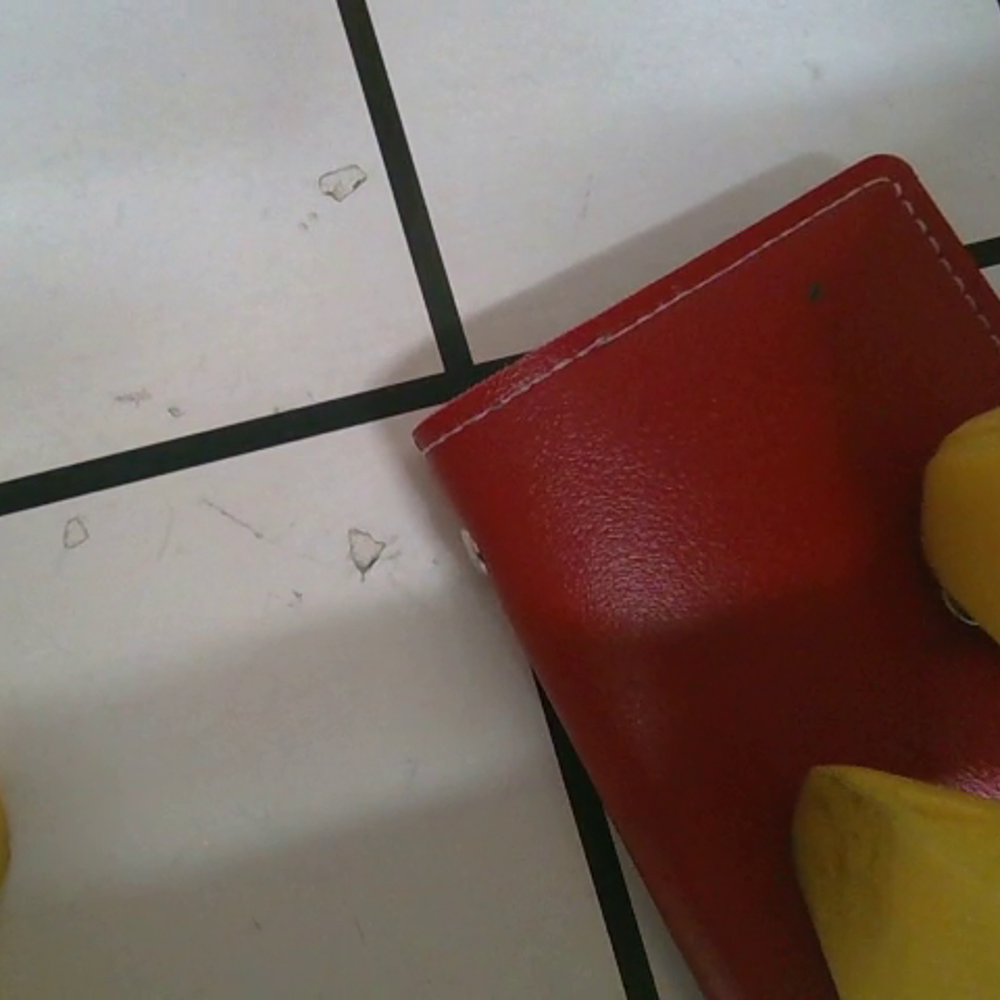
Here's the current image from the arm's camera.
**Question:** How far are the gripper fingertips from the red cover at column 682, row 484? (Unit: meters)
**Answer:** 0.049m

